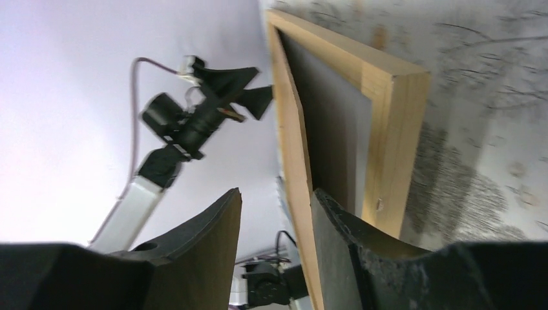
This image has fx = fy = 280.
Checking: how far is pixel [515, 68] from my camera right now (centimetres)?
It's 12.1 cm away.

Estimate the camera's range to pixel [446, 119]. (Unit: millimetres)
I'd say 163 mm.

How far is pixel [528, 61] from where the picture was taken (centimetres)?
11.5 cm, roughly.

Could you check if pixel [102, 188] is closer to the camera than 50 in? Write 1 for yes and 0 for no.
1

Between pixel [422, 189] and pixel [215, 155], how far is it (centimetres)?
It comes to 59.0 cm.

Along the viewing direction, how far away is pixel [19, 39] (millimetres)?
Depth: 513 mm.

